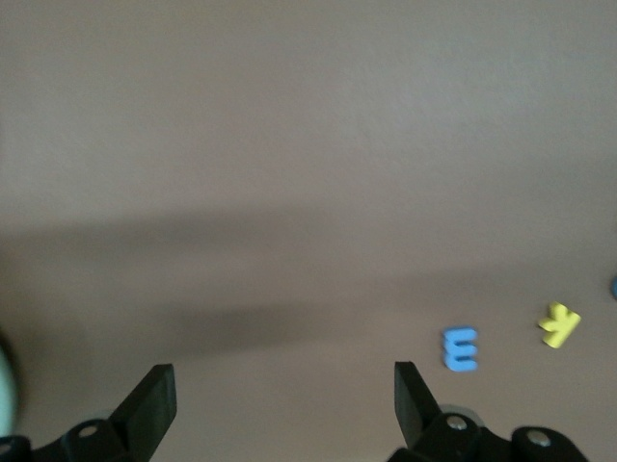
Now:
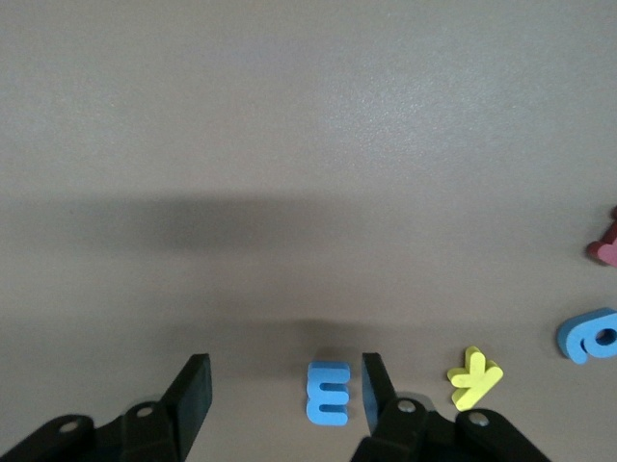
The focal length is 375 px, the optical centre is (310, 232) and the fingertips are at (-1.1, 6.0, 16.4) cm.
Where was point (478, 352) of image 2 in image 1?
[559, 305]
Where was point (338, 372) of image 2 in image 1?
[466, 332]
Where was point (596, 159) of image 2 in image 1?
out of view
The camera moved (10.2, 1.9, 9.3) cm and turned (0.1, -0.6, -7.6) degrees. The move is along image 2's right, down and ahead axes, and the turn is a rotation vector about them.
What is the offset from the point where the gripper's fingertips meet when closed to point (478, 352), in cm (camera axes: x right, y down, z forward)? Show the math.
In image 1: (559, 305)
Lens distortion: small
Without the rotation = (559, 305) rotated by (-0.1, 0.6, 7.6) degrees = (553, 339)
Parallax in x = 553 − 478 = 75 px
Pixels from centre = 553 − 310 = 243 px
Depth = (focal length × move right − pixels from centre × move ahead) ÷ parallax = (375 × 10.2 − 243 × 9.3) ÷ 75 = (3825 − 2259.9) ÷ 75 = 1565.1 ÷ 75 = 20.9 cm
Right of the camera ≈ 9.4 cm
Down from the camera ≈ 6.8 cm
Offset = (right, down, depth) − fingertips = (9.4, 6.8, 20.9) − (-1.1, 6.0, 16.4) = (10.5, 0.8, 4.5) cm
Between the fingers? no
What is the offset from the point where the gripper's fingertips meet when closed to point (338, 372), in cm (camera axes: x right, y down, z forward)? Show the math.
In image 1: (466, 332)
Lens distortion: small
Without the rotation = (466, 332) rotated by (-0.1, 0.6, 7.6) degrees = (456, 353)
Parallax in x = 456 − 338 = 118 px
Pixels from centre = 456 − 310 = 146 px
Depth = (focal length × move right − pixels from centre × move ahead) ÷ parallax = (375 × 10.2 − 146 × 9.3) ÷ 118 = (3825 − 1357.8) ÷ 118 = 2467.2 ÷ 118 = 20.9 cm
Right of the camera = (x − centre x) × depth ÷ focal length = (338 − 310) × 20.9 ÷ 375 = 1.6 cm
Down from the camera = (y − centre y) × depth ÷ focal length = (372 − 232) × 20.9 ÷ 375 = 7.8 cm
Offset = (right, down, depth) − fingertips = (1.6, 7.8, 20.9) − (-1.1, 6.0, 16.4) = (2.7, 1.8, 4.5) cm
Between the fingers? no
